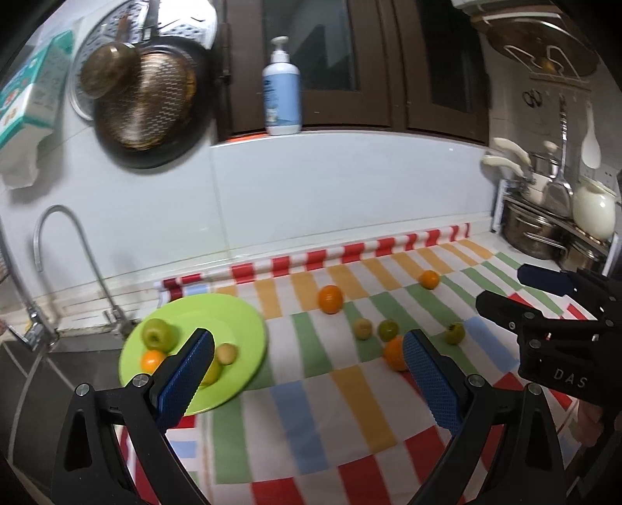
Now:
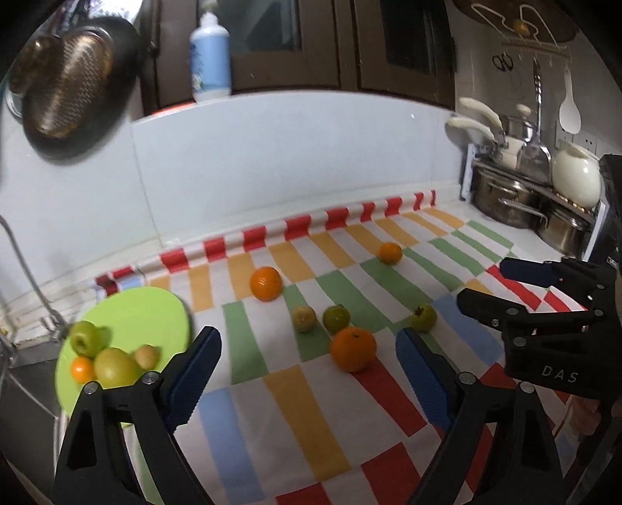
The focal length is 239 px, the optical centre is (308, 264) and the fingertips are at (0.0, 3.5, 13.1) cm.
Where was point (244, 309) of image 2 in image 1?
[311, 319]
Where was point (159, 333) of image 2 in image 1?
[233, 335]
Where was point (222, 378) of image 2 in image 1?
[296, 373]
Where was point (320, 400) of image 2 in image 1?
[374, 391]
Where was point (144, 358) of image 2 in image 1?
[224, 355]
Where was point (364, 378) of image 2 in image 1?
[408, 377]
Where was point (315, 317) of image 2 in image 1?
[371, 328]
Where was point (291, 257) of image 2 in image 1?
[347, 278]
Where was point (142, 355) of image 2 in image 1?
[223, 352]
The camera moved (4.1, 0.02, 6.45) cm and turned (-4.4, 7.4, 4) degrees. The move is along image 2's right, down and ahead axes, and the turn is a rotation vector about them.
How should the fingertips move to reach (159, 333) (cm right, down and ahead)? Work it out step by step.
In image 1: (233, 335)
Lens distortion: too large to triangulate
Depth: about 23.5 cm
Right of the camera: about -17.7 cm
Down from the camera: about 8.2 cm
Offset = (right, down, depth) - fingertips = (-17.7, 8.2, 23.5) - (0.0, 3.5, 13.1) = (-17.7, 4.7, 10.4) cm
Between the fingers? no
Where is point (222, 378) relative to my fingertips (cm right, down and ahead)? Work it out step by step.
In image 1: (296, 373)
Lens distortion: too large to triangulate
Depth: about 20.0 cm
Right of the camera: about -8.2 cm
Down from the camera: about 10.9 cm
Offset = (right, down, depth) - fingertips = (-8.2, 10.9, 20.0) - (0.0, 3.5, 13.1) = (-8.2, 7.4, 6.9) cm
Between the fingers? no
